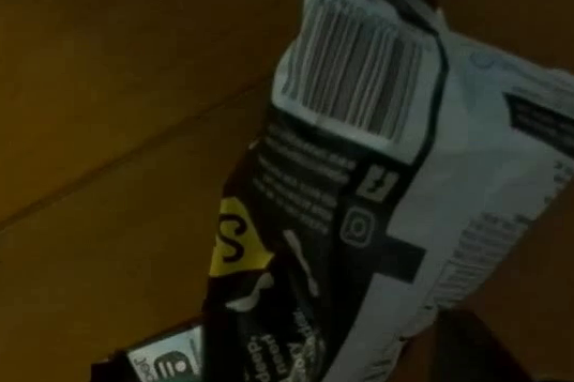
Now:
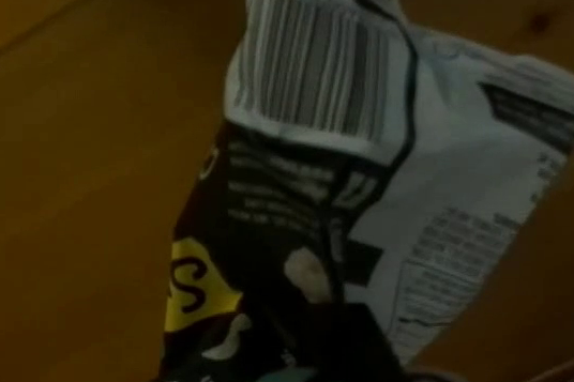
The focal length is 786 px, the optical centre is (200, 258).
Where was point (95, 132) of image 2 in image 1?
[155, 311]
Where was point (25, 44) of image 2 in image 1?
[73, 194]
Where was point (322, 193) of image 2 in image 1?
moved
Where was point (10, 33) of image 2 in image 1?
[56, 180]
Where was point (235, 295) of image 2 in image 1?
moved
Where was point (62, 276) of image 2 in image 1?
out of view
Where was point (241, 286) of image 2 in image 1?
moved
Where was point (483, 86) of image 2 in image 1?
moved
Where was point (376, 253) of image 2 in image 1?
moved
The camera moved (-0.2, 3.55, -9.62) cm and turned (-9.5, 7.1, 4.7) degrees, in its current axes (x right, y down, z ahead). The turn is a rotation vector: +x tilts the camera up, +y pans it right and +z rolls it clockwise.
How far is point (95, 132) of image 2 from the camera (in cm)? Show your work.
In image 1: (155, 311)
Lens distortion: small
Corrected for the turn = (155, 311) rotated by (9.5, -7.1, -4.7) degrees = (55, 188)
Parallax in y = 188 - 132 = 56 px
Pixels from centre = 188 - 258 = -70 px
Depth = (focal length * move down - pixels from centre * move ahead) / parallax = (786 * 3.55 - (-70) * (-9.62)) / 56 = (2790.3 - 673.4) / 56 = 2116.9 / 56 = 37.8 cm
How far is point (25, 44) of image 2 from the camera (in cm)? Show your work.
In image 1: (73, 194)
Lens distortion: small
Corrected for the turn = (73, 194) rotated by (9.5, -7.1, -4.7) degrees = (-45, 71)
Parallax in x = -45 - 25 = -70 px
Pixels from centre = -45 - 200 = -245 px
Depth = (focal length * move right - pixels from centre * move ahead) / parallax = (786 * (-0.2) - (-245) * (-9.62)) / (-70) = (-157.2 - 2356.9) / (-70) = -2514.1 / (-70) = 35.9 cm
